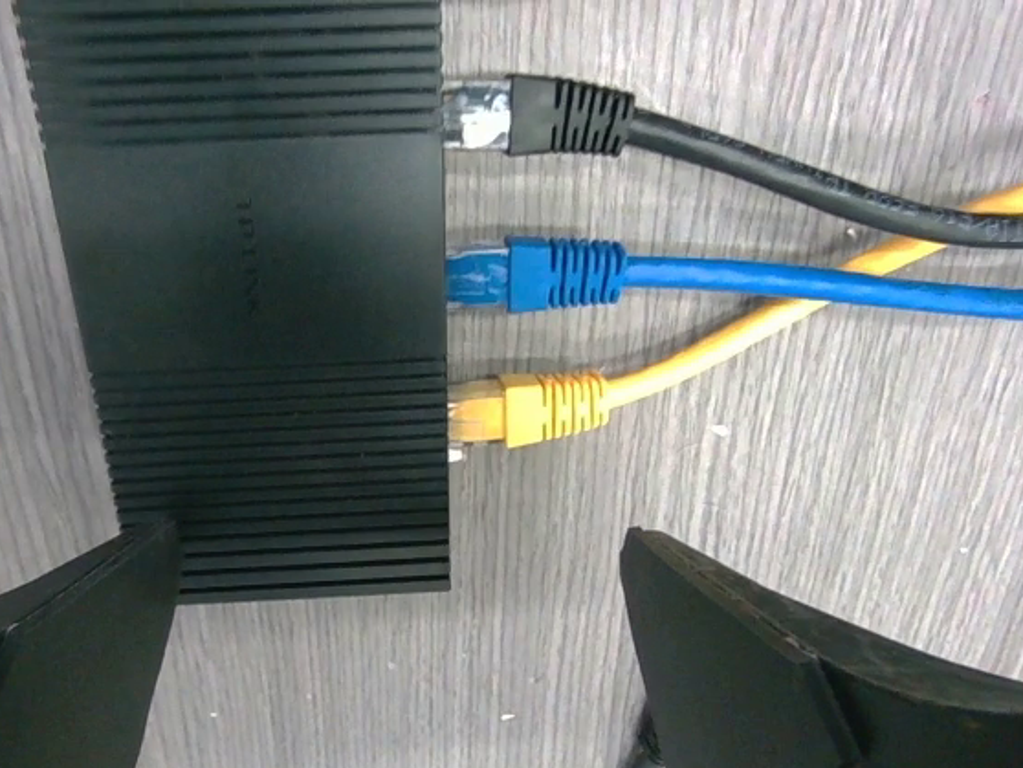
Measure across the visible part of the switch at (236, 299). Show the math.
True size ≈ 6.4 cm
Edge pixels: (73, 302), (444, 296)
Apparent size = √((444 - 73)² + (302 - 296)²) = 371 px
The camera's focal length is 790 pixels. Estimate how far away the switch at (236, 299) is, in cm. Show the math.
Distance = focal length × true size / apparent size = 790 × 6.4 / 371 = 13.6 cm
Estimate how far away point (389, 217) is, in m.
0.13
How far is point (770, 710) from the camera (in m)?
0.09
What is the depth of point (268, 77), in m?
0.12
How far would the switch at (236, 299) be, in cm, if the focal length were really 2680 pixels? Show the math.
Distance = focal length × true size / apparent size = 2680 × 6.4 / 371 = 46.2 cm
